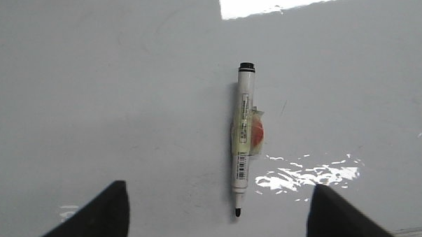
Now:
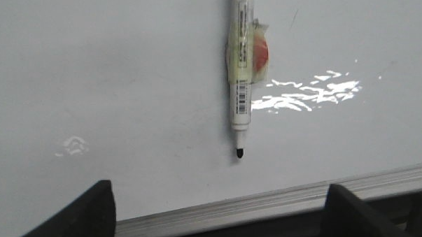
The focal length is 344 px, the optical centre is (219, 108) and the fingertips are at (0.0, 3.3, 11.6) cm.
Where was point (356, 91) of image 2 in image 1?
[332, 168]
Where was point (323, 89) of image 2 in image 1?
[306, 164]
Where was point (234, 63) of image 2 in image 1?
[236, 139]
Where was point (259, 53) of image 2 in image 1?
[256, 132]
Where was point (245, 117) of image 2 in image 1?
[243, 182]
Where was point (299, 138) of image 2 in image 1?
[287, 203]
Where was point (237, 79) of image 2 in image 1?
[238, 151]
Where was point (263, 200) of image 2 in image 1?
out of view
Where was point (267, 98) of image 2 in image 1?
[261, 169]
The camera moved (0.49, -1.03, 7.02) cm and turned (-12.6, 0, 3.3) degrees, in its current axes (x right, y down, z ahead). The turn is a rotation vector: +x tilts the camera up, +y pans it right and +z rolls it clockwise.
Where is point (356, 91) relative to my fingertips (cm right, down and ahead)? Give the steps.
In image 1: (332, 168)
Lens distortion: small
Without the rotation = (332, 168) rotated by (12.6, 0, -3.3) degrees = (332, 85)
Shift in x = 332 - 356 = -24 px
Pixels from centre = 332 - 219 = 113 px
Depth = (focal length × move right - pixels from centre × move ahead) / shift = (344 × 0.49 - 113 × 7.02) / (-24) = (168.56 - 793.26) / (-24) = -624.7 / (-24) = 26.0 cm
Right of the camera = (x - centre x) × depth / focal length = (356 - 219) × 26.0 / 344 = 10.4 cm
Down from the camera = (y - centre y) × depth / focal length = (91 - 108) × 26.0 / 344 = -1.3 cm
Offset = (right, down, depth) - fingertips = (10.4, -1.3, 26.0) - (0.0, 3.3, 11.6) = (10.4, -4.6, 14.4) cm
Between the fingers? no
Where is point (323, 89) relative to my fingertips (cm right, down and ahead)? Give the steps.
In image 1: (306, 164)
Lens distortion: small
Without the rotation = (306, 164) rotated by (12.6, 0, -3.3) degrees = (306, 83)
Shift in x = 306 - 323 = -17 px
Pixels from centre = 306 - 219 = 87 px
Depth = (focal length × move right - pixels from centre × move ahead) / shift = (344 × 0.49 - 87 × 7.02) / (-17) = (168.56 - 610.74) / (-17) = -442.18 / (-17) = 26.0 cm
Right of the camera = (x - centre x) × depth / focal length = (323 - 219) × 26.0 / 344 = 7.9 cm
Down from the camera = (y - centre y) × depth / focal length = (89 - 108) × 26.0 / 344 = -1.4 cm
Offset = (right, down, depth) - fingertips = (7.9, -1.4, 26.0) - (0.0, 3.3, 11.6) = (7.9, -4.7, 14.4) cm
Between the fingers? no
